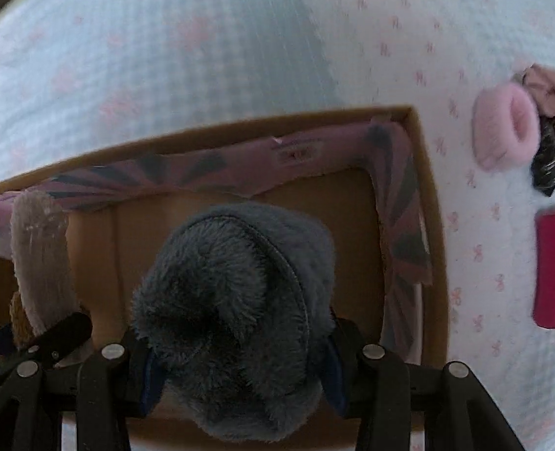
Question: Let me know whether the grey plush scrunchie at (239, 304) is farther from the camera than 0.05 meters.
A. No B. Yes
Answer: B

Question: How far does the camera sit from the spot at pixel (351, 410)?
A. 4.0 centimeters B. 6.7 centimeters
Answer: B

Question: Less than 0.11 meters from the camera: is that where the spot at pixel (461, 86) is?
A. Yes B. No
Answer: B

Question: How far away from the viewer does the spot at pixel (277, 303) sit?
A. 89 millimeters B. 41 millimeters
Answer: A

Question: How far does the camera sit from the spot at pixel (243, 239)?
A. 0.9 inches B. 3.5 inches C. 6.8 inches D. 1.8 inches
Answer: B

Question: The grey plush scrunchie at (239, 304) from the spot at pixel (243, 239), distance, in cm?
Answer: 1.9 centimeters

